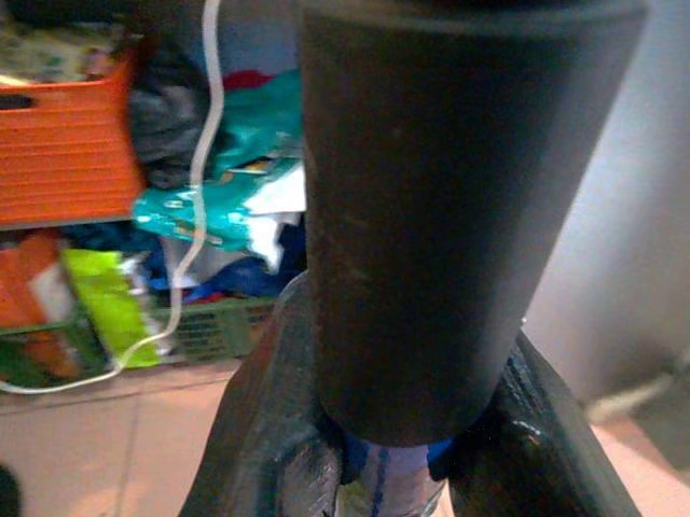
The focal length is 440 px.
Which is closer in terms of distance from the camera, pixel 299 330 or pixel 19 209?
pixel 299 330

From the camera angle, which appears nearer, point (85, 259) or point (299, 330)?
point (299, 330)

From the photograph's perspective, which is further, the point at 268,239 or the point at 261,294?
the point at 261,294

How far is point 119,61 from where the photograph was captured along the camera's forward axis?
0.60m

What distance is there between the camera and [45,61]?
2.039 ft

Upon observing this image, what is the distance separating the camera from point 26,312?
0.79m

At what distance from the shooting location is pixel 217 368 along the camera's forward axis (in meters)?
1.03

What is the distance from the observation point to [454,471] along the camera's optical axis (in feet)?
0.23

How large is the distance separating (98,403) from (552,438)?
112.2cm

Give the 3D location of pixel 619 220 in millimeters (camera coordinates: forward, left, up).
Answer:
(575, -359, 44)

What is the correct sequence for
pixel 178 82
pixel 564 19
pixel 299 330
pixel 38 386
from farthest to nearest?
pixel 38 386, pixel 178 82, pixel 299 330, pixel 564 19

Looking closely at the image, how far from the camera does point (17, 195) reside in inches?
24.75

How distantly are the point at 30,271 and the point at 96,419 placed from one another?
37.5 centimetres

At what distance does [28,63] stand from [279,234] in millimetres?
423

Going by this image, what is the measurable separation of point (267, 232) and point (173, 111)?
8.48 inches

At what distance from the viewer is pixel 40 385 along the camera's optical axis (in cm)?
91.3

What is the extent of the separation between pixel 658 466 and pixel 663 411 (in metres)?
0.11

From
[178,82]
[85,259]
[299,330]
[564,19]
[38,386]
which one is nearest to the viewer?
[564,19]

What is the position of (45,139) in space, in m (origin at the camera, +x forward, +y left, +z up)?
(0.577, 0.397, 0.151)

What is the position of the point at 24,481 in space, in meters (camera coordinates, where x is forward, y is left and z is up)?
(0.853, 0.624, -0.442)

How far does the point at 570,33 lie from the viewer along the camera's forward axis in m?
0.04

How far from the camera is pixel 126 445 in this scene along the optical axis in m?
0.90

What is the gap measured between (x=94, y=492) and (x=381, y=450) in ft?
3.31
